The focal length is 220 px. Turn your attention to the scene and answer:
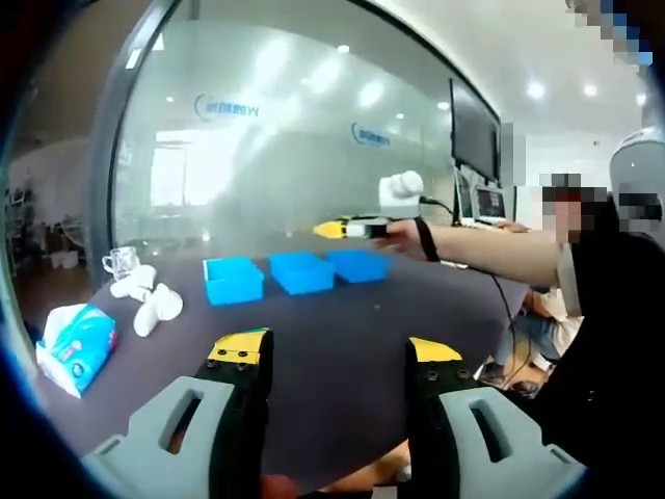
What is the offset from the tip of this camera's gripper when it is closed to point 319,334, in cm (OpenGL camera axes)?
(-2.8, -9.3, -19.0)

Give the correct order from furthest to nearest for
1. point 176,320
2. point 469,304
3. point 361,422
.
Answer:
point 469,304 > point 176,320 > point 361,422

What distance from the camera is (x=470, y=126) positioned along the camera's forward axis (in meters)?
0.756

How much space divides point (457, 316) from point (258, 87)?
35.58 inches

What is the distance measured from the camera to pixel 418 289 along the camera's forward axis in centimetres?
51.2

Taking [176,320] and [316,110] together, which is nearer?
[176,320]

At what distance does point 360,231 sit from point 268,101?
0.634 m

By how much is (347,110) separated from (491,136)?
840mm

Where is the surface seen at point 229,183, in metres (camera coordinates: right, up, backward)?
(-0.363, 0.185, -0.645)

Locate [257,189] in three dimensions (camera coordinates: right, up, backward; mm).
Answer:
(-281, 171, -705)

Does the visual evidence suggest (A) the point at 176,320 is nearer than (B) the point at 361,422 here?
No

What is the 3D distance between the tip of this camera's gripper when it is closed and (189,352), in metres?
0.239

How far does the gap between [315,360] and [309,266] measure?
341 millimetres

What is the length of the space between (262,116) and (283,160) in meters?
0.182

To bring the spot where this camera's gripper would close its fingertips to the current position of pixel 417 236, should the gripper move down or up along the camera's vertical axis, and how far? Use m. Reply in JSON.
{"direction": "up", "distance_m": 0.056}

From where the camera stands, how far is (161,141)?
0.478 metres

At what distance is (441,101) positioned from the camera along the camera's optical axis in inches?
48.32

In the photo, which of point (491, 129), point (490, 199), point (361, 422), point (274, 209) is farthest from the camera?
point (490, 199)

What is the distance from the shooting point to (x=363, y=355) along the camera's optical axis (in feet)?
0.873

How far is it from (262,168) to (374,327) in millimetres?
621

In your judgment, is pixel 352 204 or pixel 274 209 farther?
pixel 352 204

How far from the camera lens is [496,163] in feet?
3.291

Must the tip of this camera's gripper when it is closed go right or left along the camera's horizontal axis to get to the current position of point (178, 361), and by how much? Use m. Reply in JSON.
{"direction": "left", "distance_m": 0.202}

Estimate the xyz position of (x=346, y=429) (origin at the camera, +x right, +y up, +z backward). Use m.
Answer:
(0.006, -0.173, -0.145)

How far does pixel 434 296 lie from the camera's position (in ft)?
1.529

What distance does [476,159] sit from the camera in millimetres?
819

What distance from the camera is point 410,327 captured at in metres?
0.336
